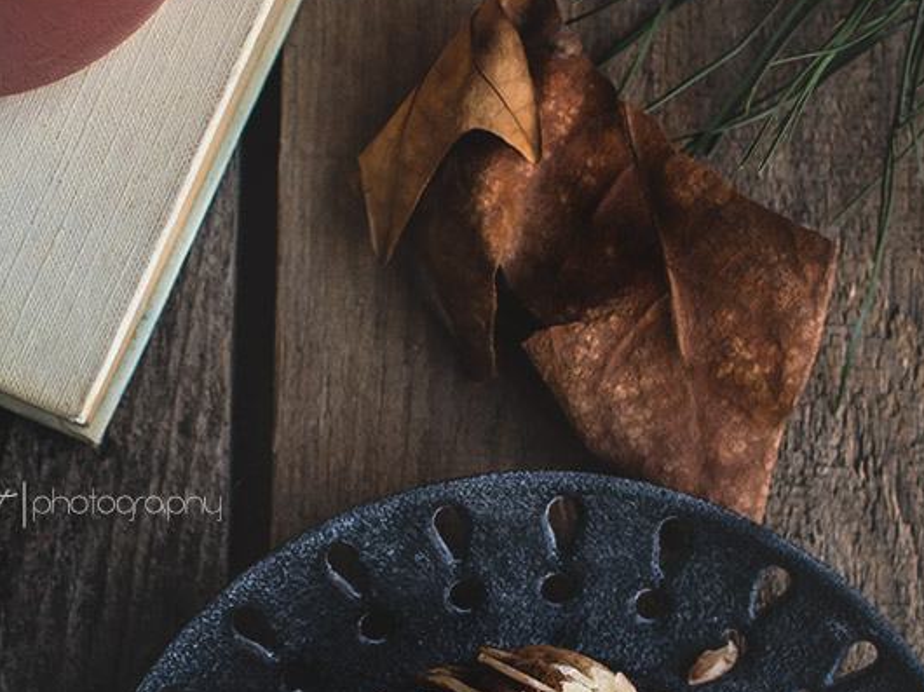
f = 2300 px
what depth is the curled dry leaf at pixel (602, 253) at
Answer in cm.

about 43 centimeters

